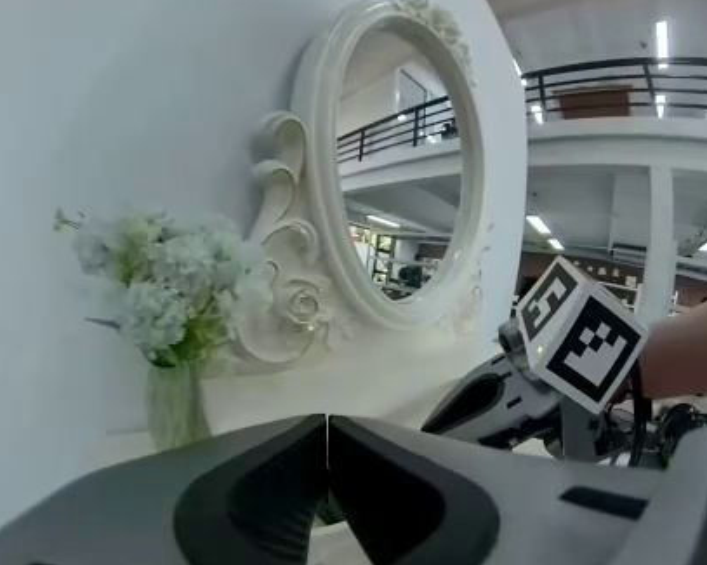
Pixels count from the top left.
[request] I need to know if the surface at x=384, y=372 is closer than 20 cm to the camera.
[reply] No.
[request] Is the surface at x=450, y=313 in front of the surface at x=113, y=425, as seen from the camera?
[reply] No.
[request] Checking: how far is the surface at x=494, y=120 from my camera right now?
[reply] Roughly 66.6 cm.
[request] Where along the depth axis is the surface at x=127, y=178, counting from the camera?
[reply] Roughly 21.9 cm.
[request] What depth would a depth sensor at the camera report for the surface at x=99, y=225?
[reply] Roughly 13.6 cm.
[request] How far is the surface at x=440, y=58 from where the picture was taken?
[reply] Roughly 49.2 cm.
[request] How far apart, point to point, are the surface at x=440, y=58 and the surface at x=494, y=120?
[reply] Roughly 27.5 cm.
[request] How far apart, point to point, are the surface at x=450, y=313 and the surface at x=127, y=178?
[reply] Roughly 65.3 cm.
